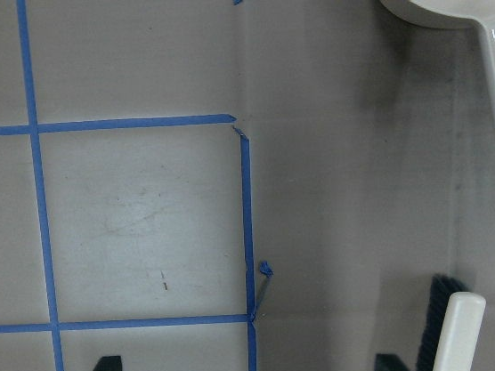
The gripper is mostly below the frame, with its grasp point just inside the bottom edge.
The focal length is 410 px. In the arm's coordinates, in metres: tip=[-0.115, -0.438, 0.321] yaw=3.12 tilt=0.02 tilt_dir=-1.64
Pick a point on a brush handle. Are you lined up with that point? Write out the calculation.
Brush handle: pixel (465, 309)
Where the gripper would land: (232, 237)
Error right in the image ~ 0.248 m
Error up in the image ~ -0.076 m
Image right, in the arm's axes = (cos(yaw), sin(yaw)) = (cos(3.12), sin(3.12)) = (-1.000, 0.022)
Image up, in the arm's axes = (-sin(yaw), cos(yaw)) = (-0.022, -1.000)
Move = error right * image right + error up * image up = 0.248 * (-1.000, 0.022) + (-0.076) * (-0.022, -1.000) = (-0.246, 0.081) m
Goal = tip + move = (-0.115, -0.438) + (-0.246, 0.081) = (-0.361, -0.357) m
Length of the move = sqrt((-0.246)**2 + 0.081**2) = 0.259 m
Lined up (within 0.02 m)? 0.259 >= 0.02, so no
